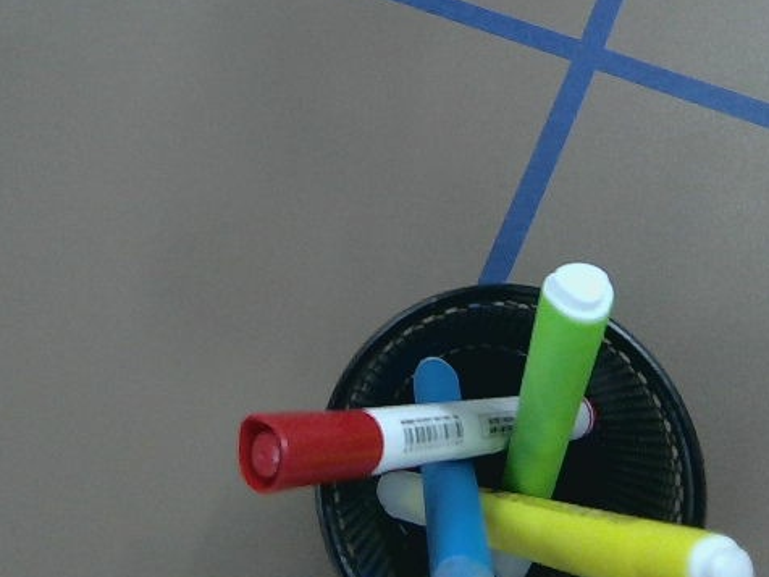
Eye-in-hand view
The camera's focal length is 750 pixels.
Give your best guess for how wide the green pen is. (in cm) -> Around 1.5 cm
What depth does the camera see the marker at pixel x=663, y=561 at, in cm? -> Around 15.0 cm
How far is the marker at pixel x=663, y=561 from the green pen at pixel x=577, y=294, in cm? -> Around 5.6 cm
How far does the green pen lie from the point of view of this shot, in cm? -> Around 16.1 cm
